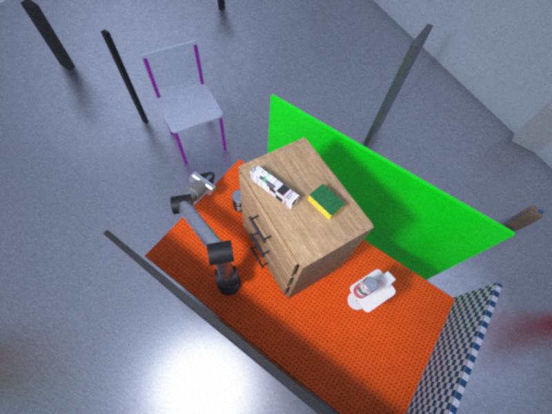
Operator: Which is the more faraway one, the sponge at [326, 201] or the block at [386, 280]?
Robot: block
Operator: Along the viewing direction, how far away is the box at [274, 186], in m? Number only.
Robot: 1.037
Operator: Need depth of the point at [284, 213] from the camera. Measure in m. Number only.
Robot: 1.045
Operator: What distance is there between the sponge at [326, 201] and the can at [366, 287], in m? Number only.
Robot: 0.335
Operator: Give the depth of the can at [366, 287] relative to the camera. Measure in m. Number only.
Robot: 1.080
